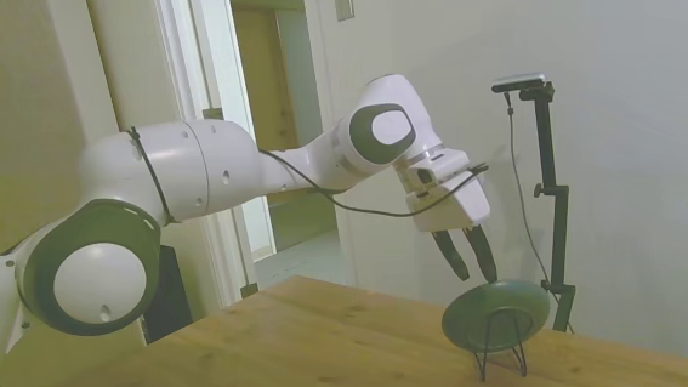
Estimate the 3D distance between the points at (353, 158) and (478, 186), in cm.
18.0
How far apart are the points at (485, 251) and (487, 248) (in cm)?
0.6
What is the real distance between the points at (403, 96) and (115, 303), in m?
0.478
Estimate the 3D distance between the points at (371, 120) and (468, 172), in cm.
15.7
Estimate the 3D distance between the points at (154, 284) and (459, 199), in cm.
40.3
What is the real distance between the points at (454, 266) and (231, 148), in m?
0.439
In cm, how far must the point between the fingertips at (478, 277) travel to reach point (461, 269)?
4.2
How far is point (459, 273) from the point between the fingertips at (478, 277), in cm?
4.3
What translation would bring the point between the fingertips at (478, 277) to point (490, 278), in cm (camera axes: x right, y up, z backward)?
0.7, 0.4, 4.7
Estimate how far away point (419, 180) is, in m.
0.708
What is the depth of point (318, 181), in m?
0.730
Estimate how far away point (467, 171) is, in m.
0.678
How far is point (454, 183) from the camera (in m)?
0.666
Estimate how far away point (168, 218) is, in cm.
50.5
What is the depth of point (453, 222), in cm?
71.4
